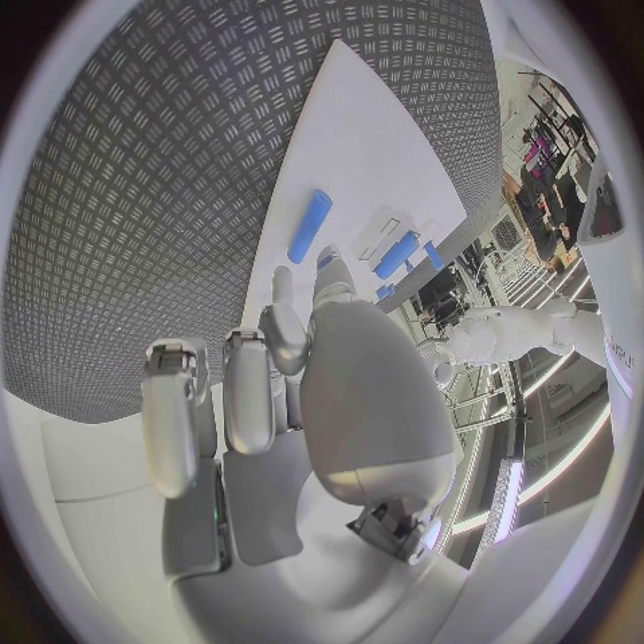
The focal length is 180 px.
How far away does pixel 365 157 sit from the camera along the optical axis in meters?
0.107

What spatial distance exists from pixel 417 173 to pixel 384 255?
9.7 centimetres

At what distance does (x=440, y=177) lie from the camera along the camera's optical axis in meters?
0.152

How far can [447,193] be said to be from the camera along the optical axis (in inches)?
7.18

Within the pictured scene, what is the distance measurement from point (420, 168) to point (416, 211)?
0.062m

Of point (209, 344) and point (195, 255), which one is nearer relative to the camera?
point (195, 255)

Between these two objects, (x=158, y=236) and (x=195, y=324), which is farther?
(x=195, y=324)

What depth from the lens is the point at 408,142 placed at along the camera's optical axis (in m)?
0.106

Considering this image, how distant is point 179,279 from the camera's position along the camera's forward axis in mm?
118

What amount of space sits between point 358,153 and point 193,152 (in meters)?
0.102

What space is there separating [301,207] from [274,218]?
2.1 centimetres

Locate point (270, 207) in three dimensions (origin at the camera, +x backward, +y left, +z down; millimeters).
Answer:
(-113, 31, -63)

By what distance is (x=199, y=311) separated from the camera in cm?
16.2

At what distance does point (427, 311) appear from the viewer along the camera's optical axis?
5.695ft

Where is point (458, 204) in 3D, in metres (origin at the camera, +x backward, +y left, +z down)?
(-0.220, -0.236, -0.155)

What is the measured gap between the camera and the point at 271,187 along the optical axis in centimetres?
10.3

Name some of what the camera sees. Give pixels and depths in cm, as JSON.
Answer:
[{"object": "board", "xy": [342, 149], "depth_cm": 9.7}, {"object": "bar", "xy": [310, 226], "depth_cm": 12.4}]

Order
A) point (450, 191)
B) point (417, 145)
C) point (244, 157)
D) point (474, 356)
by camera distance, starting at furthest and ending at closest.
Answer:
point (474, 356), point (450, 191), point (417, 145), point (244, 157)
